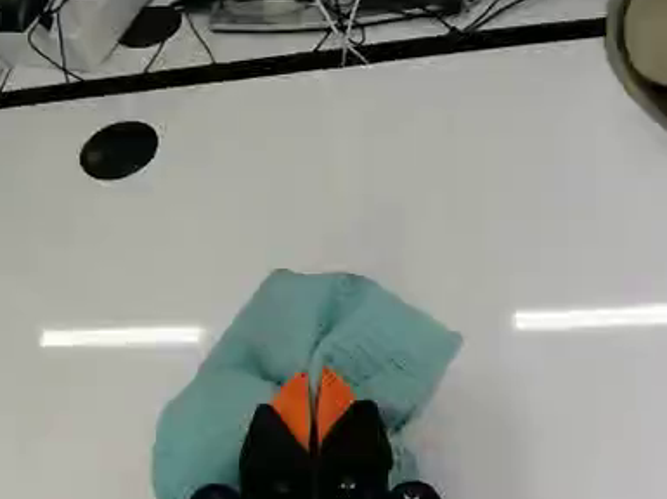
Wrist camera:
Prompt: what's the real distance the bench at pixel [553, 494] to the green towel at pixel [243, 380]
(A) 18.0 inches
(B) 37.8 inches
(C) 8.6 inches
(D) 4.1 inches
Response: C

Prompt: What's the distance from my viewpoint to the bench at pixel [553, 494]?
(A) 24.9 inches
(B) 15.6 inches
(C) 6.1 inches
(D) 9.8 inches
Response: D

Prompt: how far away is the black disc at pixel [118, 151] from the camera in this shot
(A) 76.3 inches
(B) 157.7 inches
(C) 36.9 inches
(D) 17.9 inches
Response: D

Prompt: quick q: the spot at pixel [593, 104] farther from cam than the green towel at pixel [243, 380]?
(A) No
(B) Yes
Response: B

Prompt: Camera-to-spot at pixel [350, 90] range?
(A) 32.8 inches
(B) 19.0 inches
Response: B

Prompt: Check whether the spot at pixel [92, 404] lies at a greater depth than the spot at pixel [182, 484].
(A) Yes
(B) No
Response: A

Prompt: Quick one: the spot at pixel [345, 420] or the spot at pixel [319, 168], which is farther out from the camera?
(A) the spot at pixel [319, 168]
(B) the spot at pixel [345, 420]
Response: A

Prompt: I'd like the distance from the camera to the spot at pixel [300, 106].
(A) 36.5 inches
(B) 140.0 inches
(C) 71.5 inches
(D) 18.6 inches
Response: D

